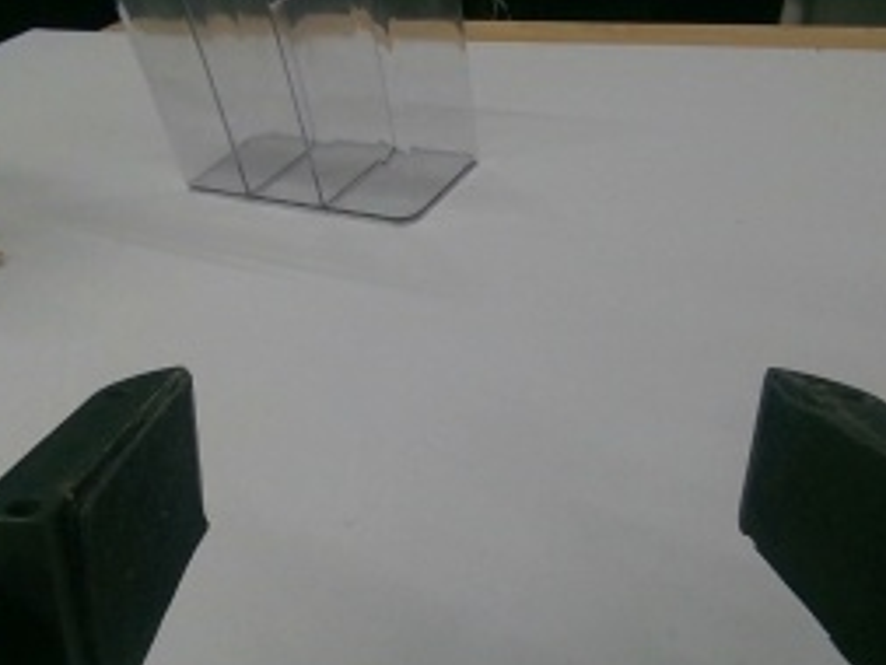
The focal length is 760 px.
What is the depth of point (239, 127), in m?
0.305
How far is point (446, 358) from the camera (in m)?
0.231
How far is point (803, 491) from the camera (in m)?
0.089
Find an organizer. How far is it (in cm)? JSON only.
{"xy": [306, 71], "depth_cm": 26.8}
